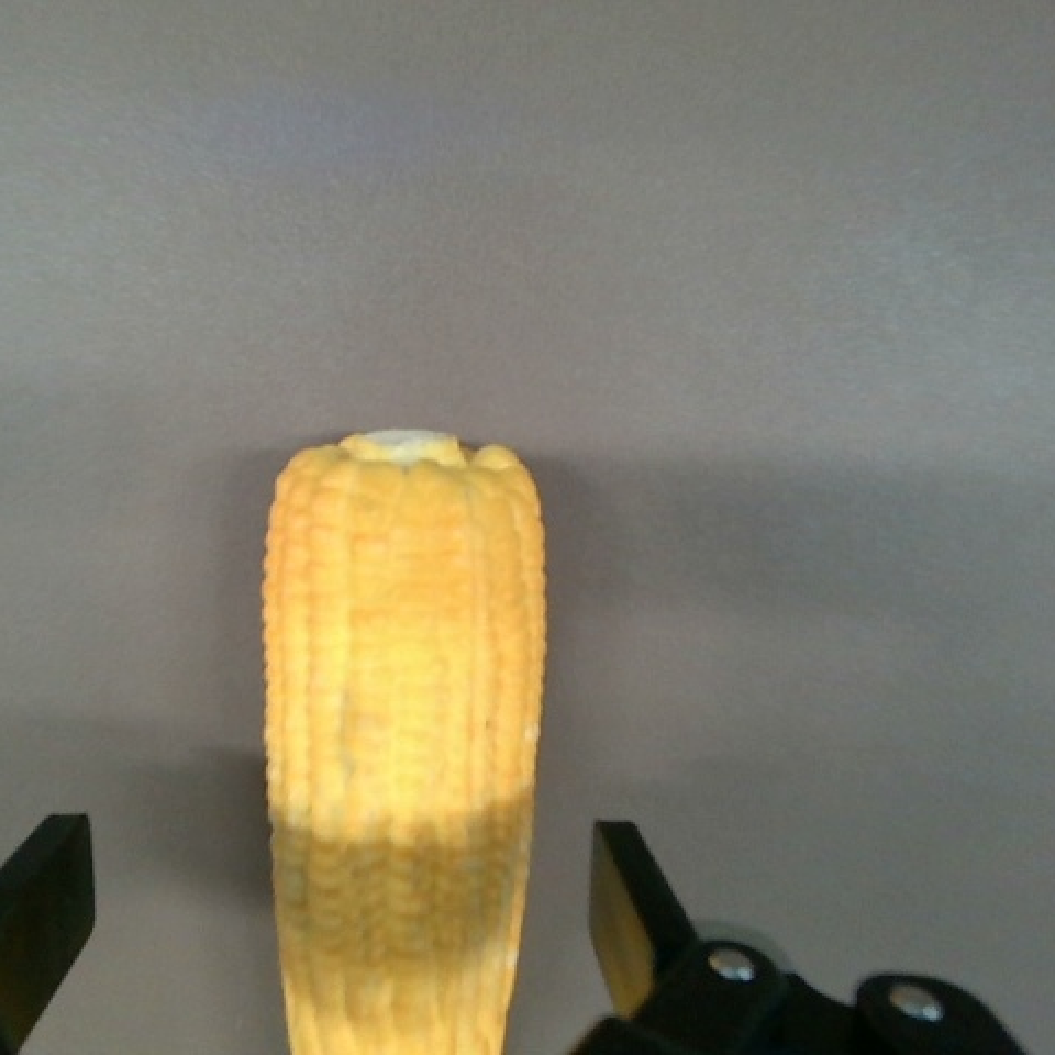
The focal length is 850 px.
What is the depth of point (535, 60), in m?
0.163
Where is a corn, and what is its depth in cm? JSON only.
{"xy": [403, 565], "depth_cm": 13.6}
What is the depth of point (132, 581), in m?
0.182
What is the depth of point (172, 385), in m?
0.175
